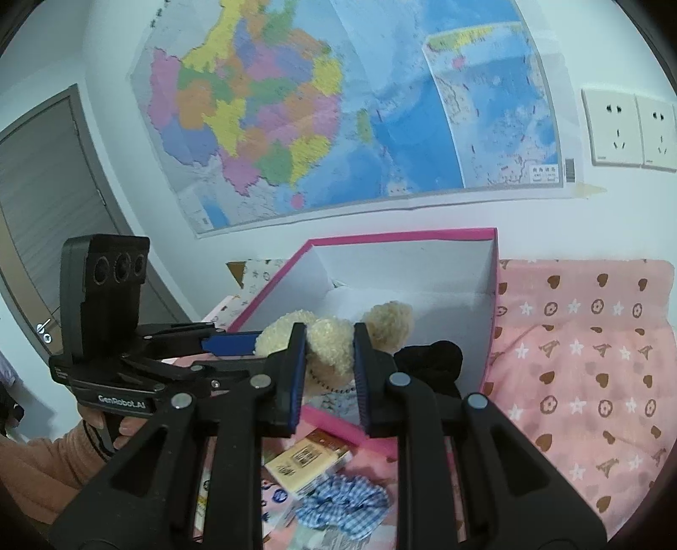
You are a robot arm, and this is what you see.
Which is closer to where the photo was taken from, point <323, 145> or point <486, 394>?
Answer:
point <486, 394>
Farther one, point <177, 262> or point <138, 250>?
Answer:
point <177, 262>
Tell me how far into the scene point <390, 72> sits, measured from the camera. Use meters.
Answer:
0.236
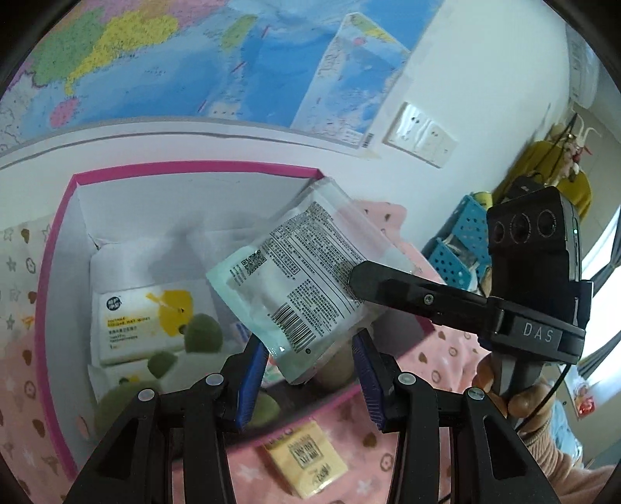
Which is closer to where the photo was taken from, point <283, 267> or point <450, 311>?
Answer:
point <450, 311>
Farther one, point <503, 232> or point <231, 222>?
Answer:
point <231, 222>
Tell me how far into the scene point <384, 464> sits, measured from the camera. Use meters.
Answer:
0.186
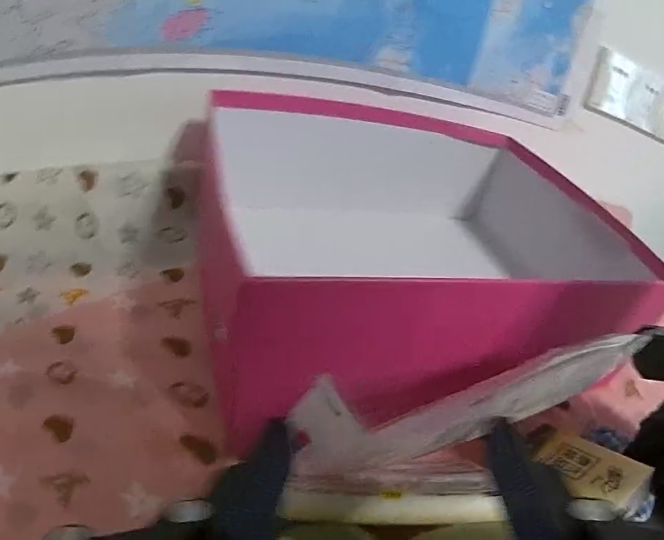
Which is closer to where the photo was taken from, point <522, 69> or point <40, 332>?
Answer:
point <40, 332>
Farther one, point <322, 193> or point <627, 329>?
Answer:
point <322, 193>
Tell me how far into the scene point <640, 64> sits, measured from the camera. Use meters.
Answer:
0.429
